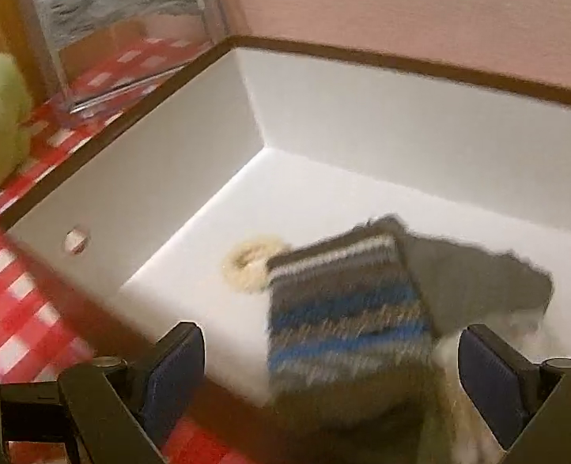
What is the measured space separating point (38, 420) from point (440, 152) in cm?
35.7

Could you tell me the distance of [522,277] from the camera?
34.4 centimetres

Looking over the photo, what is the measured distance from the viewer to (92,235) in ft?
1.34

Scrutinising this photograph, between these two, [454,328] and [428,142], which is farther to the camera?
[428,142]

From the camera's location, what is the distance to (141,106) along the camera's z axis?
41.2 cm

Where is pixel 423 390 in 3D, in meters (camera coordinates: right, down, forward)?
(0.069, 0.082, 0.288)

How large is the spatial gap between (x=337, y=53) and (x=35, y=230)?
24.1 cm

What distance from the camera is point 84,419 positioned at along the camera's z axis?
7.7 cm

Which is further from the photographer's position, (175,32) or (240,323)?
(175,32)

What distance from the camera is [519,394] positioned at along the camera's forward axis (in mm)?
95

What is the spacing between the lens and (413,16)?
518 millimetres

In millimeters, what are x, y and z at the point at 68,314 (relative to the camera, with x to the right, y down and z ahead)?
(-139, 53, 357)

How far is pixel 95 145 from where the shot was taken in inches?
15.38

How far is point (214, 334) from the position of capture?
0.39 m

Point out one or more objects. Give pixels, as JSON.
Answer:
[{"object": "small cream ring", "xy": [250, 264]}]

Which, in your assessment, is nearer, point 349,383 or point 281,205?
point 349,383

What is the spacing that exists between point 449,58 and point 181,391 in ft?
1.59

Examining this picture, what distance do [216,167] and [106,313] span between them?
23.9cm
